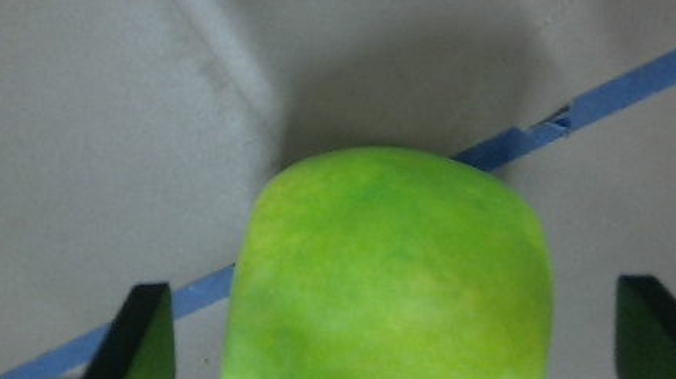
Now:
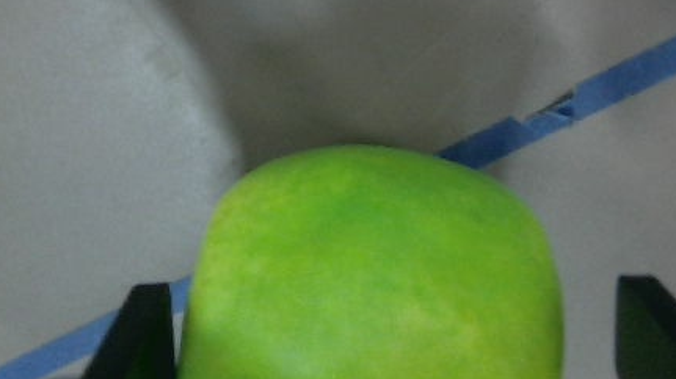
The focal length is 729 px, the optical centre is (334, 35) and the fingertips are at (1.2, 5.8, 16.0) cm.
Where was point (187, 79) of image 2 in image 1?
[235, 90]
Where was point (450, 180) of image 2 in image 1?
[459, 176]
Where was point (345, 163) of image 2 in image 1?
[370, 159]
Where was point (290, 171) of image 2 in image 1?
[323, 164]
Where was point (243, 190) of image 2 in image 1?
[283, 180]
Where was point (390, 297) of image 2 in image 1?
[405, 265]
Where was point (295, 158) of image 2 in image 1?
[327, 155]
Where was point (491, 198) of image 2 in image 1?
[494, 191]
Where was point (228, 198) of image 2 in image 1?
[269, 187]
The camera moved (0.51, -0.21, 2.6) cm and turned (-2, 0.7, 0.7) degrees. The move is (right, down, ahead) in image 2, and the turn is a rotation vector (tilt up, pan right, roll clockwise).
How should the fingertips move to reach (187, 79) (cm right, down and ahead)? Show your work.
Same point in image 1: (235, 90)
Lens distortion: small
Without the rotation = (235, 90) rotated by (2, -0.7, -0.7) degrees = (227, 66)
Parallax in x = 227 - 187 = 40 px
Pixels from centre = 227 - 334 = -107 px
Depth = (focal length × move right - pixels from centre × move ahead) / parallax = (729 × 0.51 - (-107) × 2.6) / 40 = (371.79 - (-278.2)) / 40 = 649.99 / 40 = 16.2 cm
Right of the camera = (x - centre x) × depth / focal length = (187 - 334) × 16.2 / 729 = -3.3 cm
Down from the camera = (y - centre y) × depth / focal length = (79 - 35) × 16.2 / 729 = 1.0 cm
From the fingertips = (right, down, depth) - fingertips = (-3.3, 1.0, 16.2) - (1.2, 5.8, 16.0) = (-4.5, -4.8, 0.2) cm
Would closing now pinch that exact spot? no
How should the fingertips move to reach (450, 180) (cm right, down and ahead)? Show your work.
Same point in image 1: (459, 176)
Lens distortion: small
Without the rotation = (459, 176) rotated by (2, -0.7, -0.7) degrees = (451, 148)
Parallax in y = 148 - 180 = -32 px
Pixels from centre = 148 - 35 = 113 px
Depth = (focal length × move down - pixels from centre × move ahead) / parallax = (729 × (-0.21) - 113 × 2.6) / (-32) = (-153.09 - 293.8) / (-32) = -446.89 / (-32) = 14.0 cm
Right of the camera = (x - centre x) × depth / focal length = (450 - 334) × 14.0 / 729 = 2.2 cm
Down from the camera = (y - centre y) × depth / focal length = (180 - 35) × 14.0 / 729 = 2.8 cm
From the fingertips = (right, down, depth) - fingertips = (2.2, 2.8, 14.0) - (1.2, 5.8, 16.0) = (1.0, -3.0, -2.0) cm
Would closing now pinch that exact spot? no
